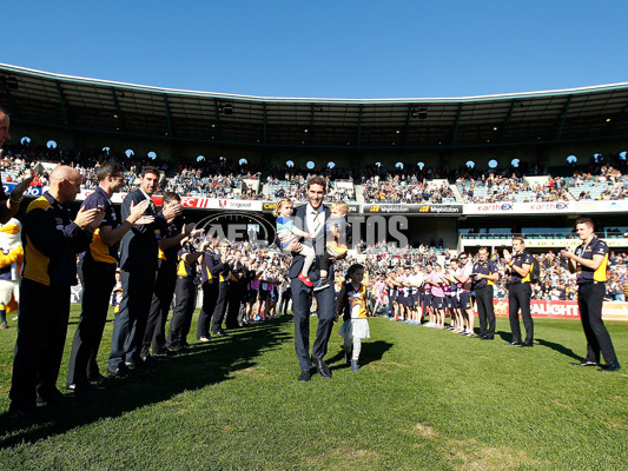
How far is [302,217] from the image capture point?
5002 millimetres

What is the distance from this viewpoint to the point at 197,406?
3.35m

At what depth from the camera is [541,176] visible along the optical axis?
37.6 m

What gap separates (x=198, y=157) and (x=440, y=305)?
106ft

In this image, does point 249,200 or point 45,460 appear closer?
point 45,460

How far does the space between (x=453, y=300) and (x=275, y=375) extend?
28.6 feet

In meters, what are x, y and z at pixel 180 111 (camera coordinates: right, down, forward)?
(-11.95, -11.14, 35.86)

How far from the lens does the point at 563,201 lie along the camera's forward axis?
3267 centimetres

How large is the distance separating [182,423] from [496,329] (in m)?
12.5

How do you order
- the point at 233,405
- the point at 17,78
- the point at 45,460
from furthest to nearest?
the point at 17,78 > the point at 233,405 > the point at 45,460

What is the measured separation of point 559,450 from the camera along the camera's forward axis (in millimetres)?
2686

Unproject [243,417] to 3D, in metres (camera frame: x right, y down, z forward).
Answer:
(-0.55, 1.41, 3.12)

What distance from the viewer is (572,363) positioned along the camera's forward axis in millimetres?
6186

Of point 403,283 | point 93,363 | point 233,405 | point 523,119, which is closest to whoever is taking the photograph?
point 233,405

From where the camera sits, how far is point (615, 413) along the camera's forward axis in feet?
11.6

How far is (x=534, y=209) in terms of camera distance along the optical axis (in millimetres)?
33196

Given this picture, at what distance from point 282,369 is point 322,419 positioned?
1.92 meters

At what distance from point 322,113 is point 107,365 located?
34.2 m

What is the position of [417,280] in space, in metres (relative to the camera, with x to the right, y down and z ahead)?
(3.64, 1.60, 14.36)

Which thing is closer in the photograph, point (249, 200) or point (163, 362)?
point (163, 362)

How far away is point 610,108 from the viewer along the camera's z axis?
3441cm

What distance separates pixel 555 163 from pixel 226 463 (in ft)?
144
